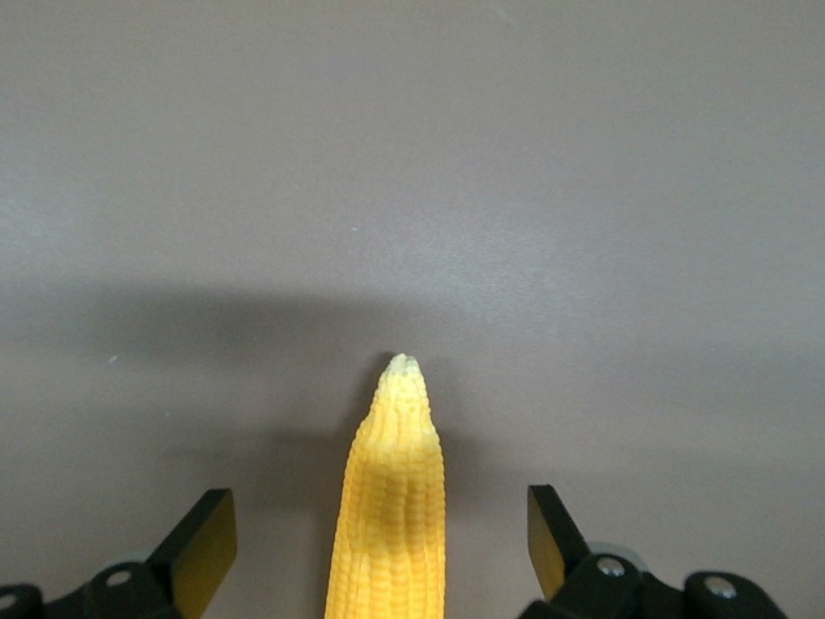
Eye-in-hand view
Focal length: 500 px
The corn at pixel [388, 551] lies ahead of the gripper tips, along the gripper axis, by 0.9 centimeters.
Aligning the claw with the corn in the tool frame takes 0.1 centimeters right and 2.6 centimeters down.
